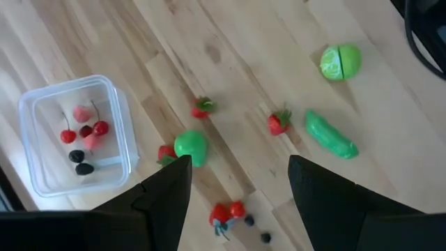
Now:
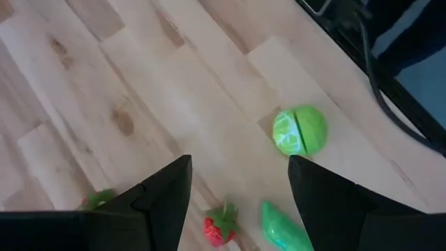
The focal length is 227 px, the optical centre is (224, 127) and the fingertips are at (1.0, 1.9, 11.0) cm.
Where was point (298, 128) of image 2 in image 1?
[340, 59]
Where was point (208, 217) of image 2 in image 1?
[271, 115]
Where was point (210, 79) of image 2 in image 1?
[276, 22]
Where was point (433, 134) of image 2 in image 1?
out of view
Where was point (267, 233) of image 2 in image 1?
[309, 129]
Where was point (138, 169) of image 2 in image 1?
[224, 85]
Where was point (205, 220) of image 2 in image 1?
[270, 117]
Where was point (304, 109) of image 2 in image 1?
[346, 47]
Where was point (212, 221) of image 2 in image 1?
[274, 116]
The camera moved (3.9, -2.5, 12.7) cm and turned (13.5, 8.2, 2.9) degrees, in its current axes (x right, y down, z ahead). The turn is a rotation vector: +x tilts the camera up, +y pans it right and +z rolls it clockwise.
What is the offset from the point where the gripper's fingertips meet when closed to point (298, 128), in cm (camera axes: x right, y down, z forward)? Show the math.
In image 1: (340, 59)
Lens distortion: small, but there's too little parallax to triangulate reliably
Depth ≈ 20.7 cm
Right of the camera = (x − centre x) × depth / focal length = (298 − 224) × 20.7 / 227 = 6.7 cm
Down from the camera = (y − centre y) × depth / focal length = (128 − 127) × 20.7 / 227 = 0.1 cm
Offset = (right, down, depth) − fingertips = (6.7, 0.1, 20.7) − (1.0, 1.9, 11.0) = (5.7, -1.8, 9.7) cm
Would closing now pinch that exact spot? no
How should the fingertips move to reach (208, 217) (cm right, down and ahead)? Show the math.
In image 1: (271, 115)
Lens distortion: small
Without the rotation = (271, 115) rotated by (-13.5, -8.2, -2.9) degrees = (239, 167)
Shift in y = 167 − 217 = -50 px
Pixels from centre = 167 − 127 = 40 px
Depth = (focal length × move down − pixels from centre × move ahead) / shift = (227 × (-2.5) − 40 × 12.7) / (-50) = (-567.5 − 508) / (-50) = -1075.5 / (-50) = 21.5 cm
Right of the camera = (x − centre x) × depth / focal length = (208 − 224) × 21.5 / 227 = -1.5 cm
Down from the camera = (y − centre y) × depth / focal length = (217 − 127) × 21.5 / 227 = 8.5 cm
Offset = (right, down, depth) − fingertips = (-1.5, 8.5, 21.5) − (1.0, 1.9, 11.0) = (-2.5, 6.6, 10.5) cm
Would closing now pinch that exact spot? no
